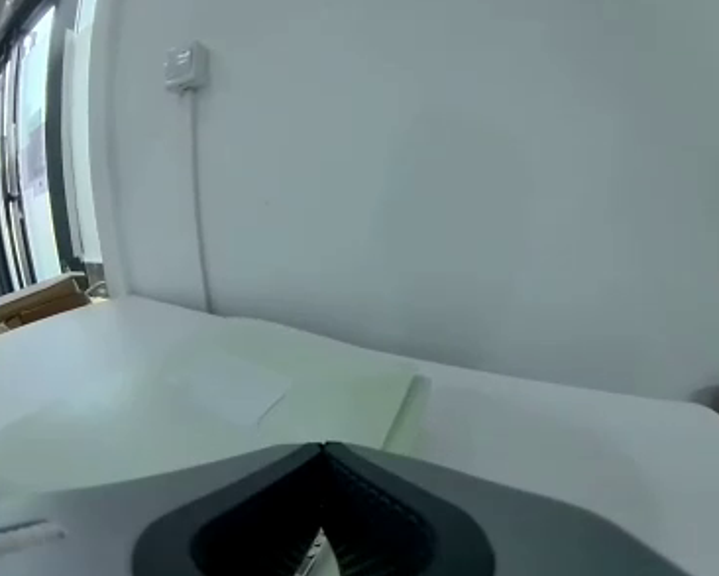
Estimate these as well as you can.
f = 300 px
- Is pixel x=360, y=219 in excess of 43 inches from the lens?
- no
- The wall at x=515, y=95 is how far from pixel x=427, y=266?
- about 11.2 inches
- How much distance lies between pixel x=120, y=56 and pixel x=360, y=219, point to point?
- about 29.2 inches
- Let me check the distance from pixel x=409, y=230 to pixel x=250, y=278.
- about 12.3 inches
- What is the distance between pixel x=346, y=276 and pixel x=85, y=193, measured point to point?
- about 59.8 inches
- Pixel x=120, y=56 is less than 46 inches from camera, true?
- yes
